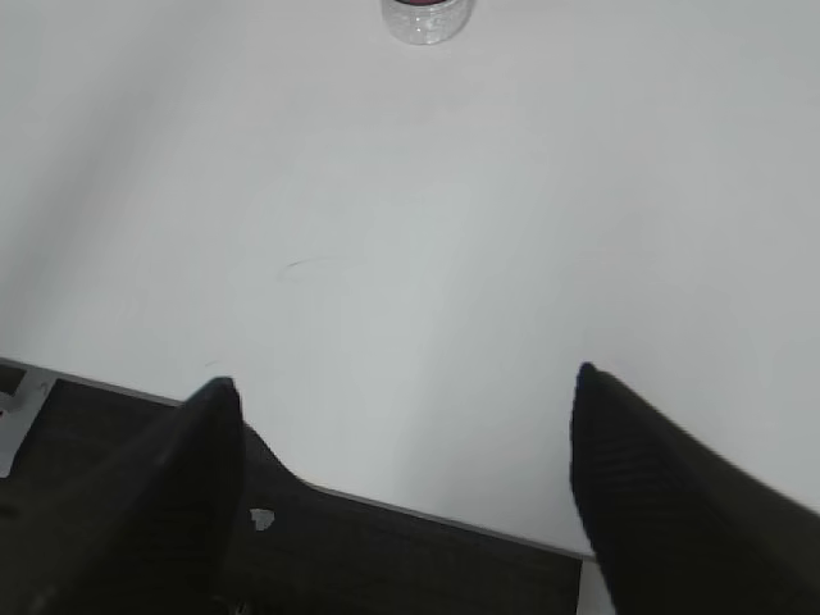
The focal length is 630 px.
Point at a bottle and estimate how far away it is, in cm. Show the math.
Location: (426, 19)
Endpoints: (386, 23), (465, 23)
Apparent span = 465 − 386 = 79 px
True span ≈ 5.9 cm
Depth = focal length × true span ÷ apparent span = 630 × 5.9 ÷ 79 = 47.1 cm
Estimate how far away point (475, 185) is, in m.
0.405
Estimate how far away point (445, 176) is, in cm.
41.0
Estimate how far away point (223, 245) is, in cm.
39.3
